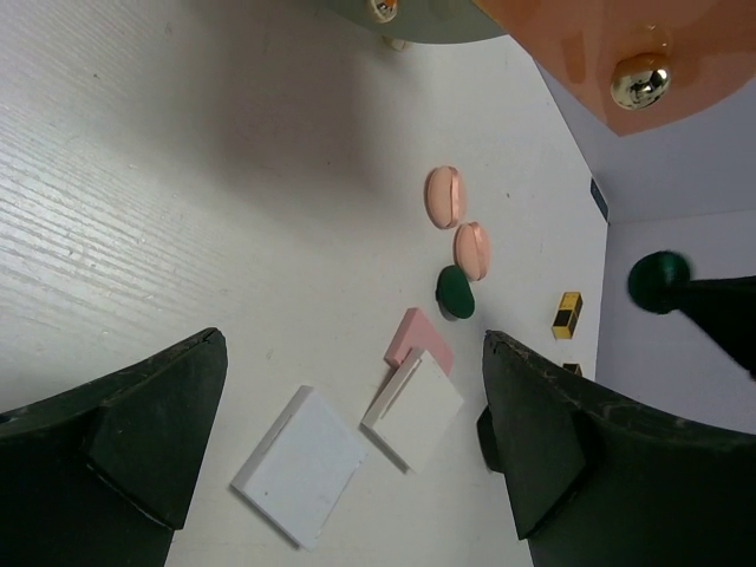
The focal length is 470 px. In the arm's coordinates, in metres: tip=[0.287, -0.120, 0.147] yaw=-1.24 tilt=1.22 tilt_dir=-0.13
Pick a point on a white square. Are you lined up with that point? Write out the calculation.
White square: pixel (295, 477)
Spot straight below the gripper: (154, 338)
Error right in the picture ≈ 0.089 m
Error up in the picture ≈ -0.086 m
Picture right, in the arm's axes = (cos(yaw), sin(yaw)) = (cos(-1.24), sin(-1.24)) = (0.325, -0.946)
Picture up, in the arm's axes = (-sin(yaw), cos(yaw)) = (0.946, 0.325)
Move = error right × picture right + error up × picture up = 0.089 × (0.325, -0.946) + (-0.086) × (0.946, 0.325) = (-0.052, -0.112) m
Goal = tip + move = (0.287, -0.120) + (-0.052, -0.112) = (0.235, -0.232) m
Distance to move = √((-0.052)² + (-0.112)²) = 0.123 m
Lined up (within 0.02 m)? 0.123 ≥ 0.02, so no
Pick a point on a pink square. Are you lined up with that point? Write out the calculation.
Pink square: pixel (416, 331)
Spot straight below the gripper: (154, 338)
Error right in the picture ≈ 0.212 m
Error up in the picture ≈ 0.008 m
Picture right, in the arm's axes = (cos(yaw), sin(yaw)) = (cos(-1.24), sin(-1.24)) = (0.325, -0.946)
Picture up, in the arm's axes = (-sin(yaw), cos(yaw)) = (0.946, 0.325)
Move = error right × picture right + error up × picture up = 0.212 × (0.325, -0.946) + 0.008 × (0.946, 0.325) = (0.076, -0.198) m
Goal = tip + move = (0.287, -0.120) + (0.076, -0.198) = (0.363, -0.318) m
Distance to move = √(0.076² + (-0.198)²) = 0.212 m
Lined up (within 0.02 m)? 0.212 ≥ 0.02, so no
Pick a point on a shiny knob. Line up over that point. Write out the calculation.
Shiny knob: pixel (642, 77)
Spot straight below the gripper: (154, 338)
Error right in the picture ≈ 0.095 m
Error up in the picture ≈ 0.107 m
Picture right, in the arm's axes = (cos(yaw), sin(yaw)) = (cos(-1.24), sin(-1.24)) = (0.325, -0.946)
Picture up, in the arm's axes = (-sin(yaw), cos(yaw)) = (0.946, 0.325)
Move = error right × picture right + error up × picture up = 0.095 × (0.325, -0.946) + 0.107 × (0.946, 0.325) = (0.132, -0.055) m
Goal = tip + move = (0.287, -0.120) + (0.132, -0.055) = (0.419, -0.175) m
Distance to move = √(0.132² + (-0.055)²) = 0.143 m
Lined up already (within 0.02 m)? 0.143 ≥ 0.02, so no
